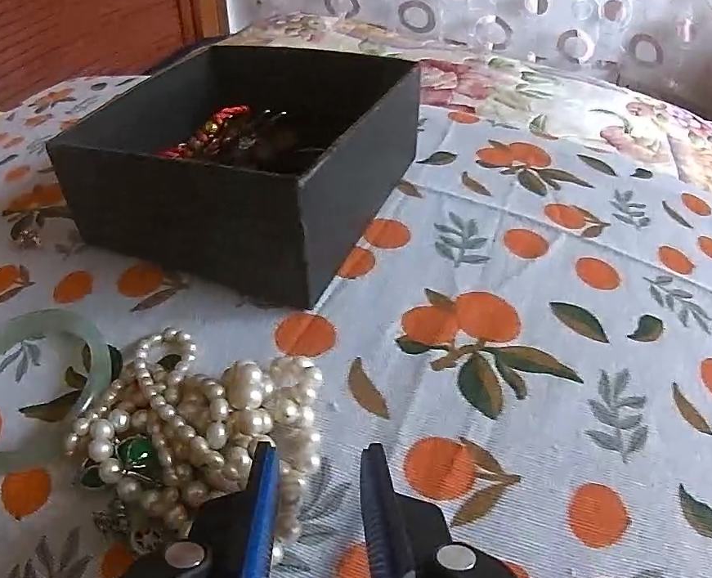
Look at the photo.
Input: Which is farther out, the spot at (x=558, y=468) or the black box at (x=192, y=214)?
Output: That's the black box at (x=192, y=214).
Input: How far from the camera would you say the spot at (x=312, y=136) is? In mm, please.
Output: Maybe 269 mm.
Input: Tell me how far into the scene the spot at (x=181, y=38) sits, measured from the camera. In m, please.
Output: 1.217 m from the camera.
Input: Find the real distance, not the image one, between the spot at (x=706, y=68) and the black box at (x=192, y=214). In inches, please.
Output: Around 83.6 in, point to point.
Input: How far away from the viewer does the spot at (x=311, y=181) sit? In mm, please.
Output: 151 mm.
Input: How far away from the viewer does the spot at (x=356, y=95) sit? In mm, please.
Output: That's 247 mm.
